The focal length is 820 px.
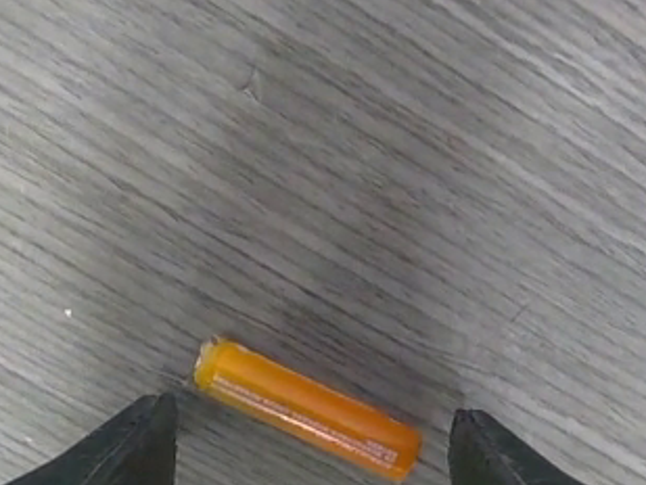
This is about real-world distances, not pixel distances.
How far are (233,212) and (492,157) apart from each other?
0.05m

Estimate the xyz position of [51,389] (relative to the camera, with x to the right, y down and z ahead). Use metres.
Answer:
(-0.050, 0.027, 0.147)

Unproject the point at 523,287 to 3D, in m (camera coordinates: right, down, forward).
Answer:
(0.036, 0.008, 0.149)

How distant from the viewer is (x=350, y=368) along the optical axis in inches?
5.88

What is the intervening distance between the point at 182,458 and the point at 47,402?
27 mm

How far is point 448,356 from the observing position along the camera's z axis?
15.0 cm

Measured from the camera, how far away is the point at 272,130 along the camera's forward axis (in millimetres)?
143

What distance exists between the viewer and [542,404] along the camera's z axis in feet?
0.50

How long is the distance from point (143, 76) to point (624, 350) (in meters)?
0.10

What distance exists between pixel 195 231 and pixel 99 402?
0.120 ft

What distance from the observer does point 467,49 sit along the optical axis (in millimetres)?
143

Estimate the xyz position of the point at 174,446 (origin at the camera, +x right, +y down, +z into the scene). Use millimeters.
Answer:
(-27, 37, 146)

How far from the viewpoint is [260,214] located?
0.475 ft

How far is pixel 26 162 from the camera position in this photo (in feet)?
0.47

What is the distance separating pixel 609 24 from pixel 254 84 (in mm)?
61

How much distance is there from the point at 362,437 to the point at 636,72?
79 mm

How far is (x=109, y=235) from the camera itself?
144mm

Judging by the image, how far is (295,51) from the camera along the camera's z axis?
5.57 inches
